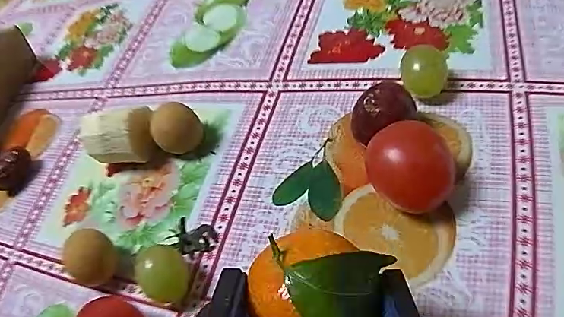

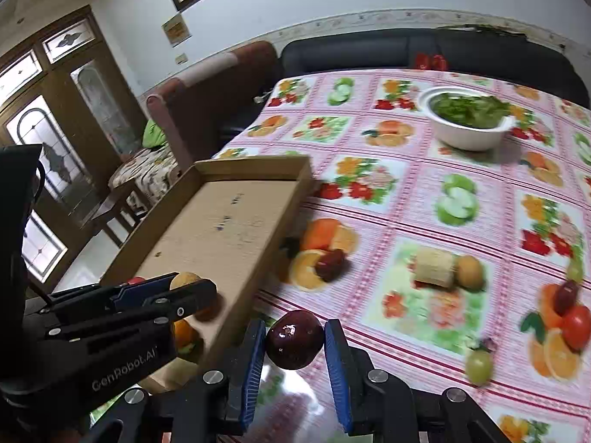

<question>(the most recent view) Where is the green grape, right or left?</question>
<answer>right</answer>
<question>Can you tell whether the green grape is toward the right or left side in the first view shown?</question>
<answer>left</answer>
